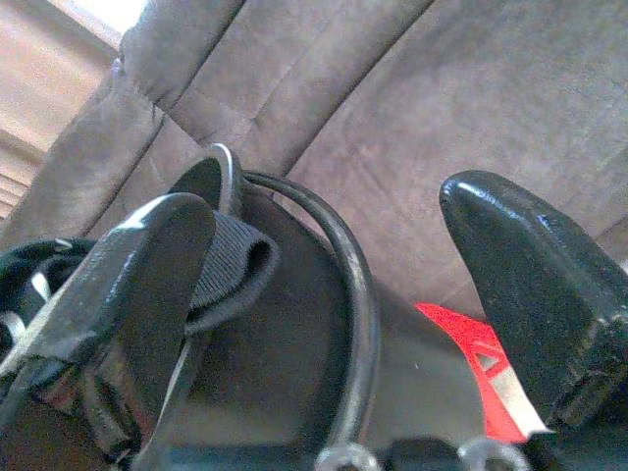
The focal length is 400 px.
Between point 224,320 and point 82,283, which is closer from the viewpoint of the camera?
point 82,283

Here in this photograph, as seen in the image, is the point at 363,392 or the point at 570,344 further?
the point at 363,392

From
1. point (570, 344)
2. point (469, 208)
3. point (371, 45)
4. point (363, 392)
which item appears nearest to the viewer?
point (570, 344)

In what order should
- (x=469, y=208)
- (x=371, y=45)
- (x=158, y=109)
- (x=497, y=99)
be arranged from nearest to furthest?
(x=469, y=208), (x=497, y=99), (x=371, y=45), (x=158, y=109)

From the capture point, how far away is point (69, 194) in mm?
920

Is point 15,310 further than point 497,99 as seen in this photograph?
No

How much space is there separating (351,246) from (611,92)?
0.41 meters

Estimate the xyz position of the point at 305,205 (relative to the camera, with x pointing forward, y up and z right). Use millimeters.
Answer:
(241, 14, -6)

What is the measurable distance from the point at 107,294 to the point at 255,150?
77.6 cm

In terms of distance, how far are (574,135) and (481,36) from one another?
0.19 m

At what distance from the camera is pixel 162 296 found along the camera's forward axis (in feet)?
0.24

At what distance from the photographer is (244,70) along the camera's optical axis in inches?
30.14

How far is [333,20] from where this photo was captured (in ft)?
2.26

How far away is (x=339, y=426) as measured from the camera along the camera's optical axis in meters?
0.15

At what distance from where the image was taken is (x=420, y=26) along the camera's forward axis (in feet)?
2.09

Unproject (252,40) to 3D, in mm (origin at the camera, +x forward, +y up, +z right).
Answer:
(742, 355, -120)

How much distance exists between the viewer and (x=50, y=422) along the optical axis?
5.5cm

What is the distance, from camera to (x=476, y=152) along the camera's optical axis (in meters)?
0.49

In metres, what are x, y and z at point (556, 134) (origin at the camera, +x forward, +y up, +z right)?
(0.451, 0.108, 0.276)

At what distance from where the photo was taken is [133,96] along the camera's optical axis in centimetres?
87.7

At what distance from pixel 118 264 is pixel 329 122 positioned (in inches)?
27.97

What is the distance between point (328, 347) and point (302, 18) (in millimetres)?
695

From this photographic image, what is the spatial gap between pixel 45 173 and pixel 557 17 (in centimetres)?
103.8
